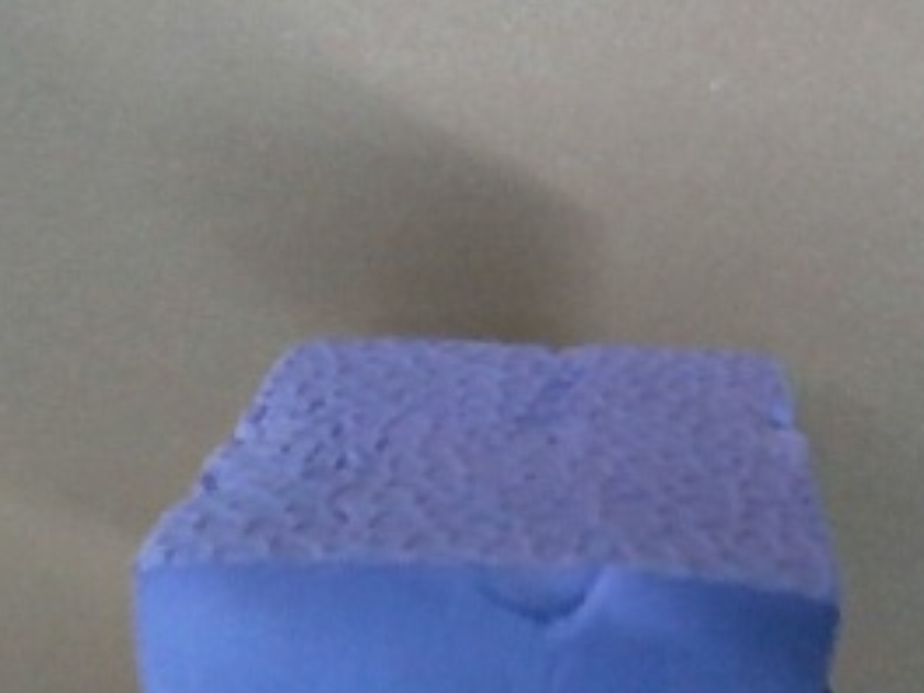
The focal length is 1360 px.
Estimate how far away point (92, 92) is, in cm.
20.2
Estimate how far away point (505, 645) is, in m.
0.114
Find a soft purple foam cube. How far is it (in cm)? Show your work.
Position in the image: (488, 603)
Endpoints: (140, 668), (826, 676)
Apparent size = sqrt((826 - 140)^2 + (676 - 668)^2) = 686 px
Actual size ≈ 5.9 cm
Depth = focal length * actual size / apparent size = 1360 * 5.9 / 686 = 11.7 cm
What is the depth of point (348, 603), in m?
0.114
